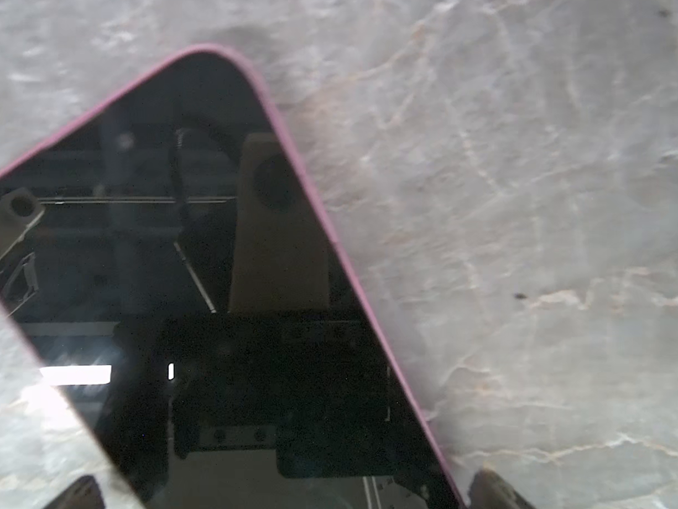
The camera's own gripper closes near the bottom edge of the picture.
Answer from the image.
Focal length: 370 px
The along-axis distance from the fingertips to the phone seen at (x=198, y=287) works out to 0.8 inches.
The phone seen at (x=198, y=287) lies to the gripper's left.
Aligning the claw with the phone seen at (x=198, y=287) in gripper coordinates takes 0.8 inches to the left and 1.8 inches up.
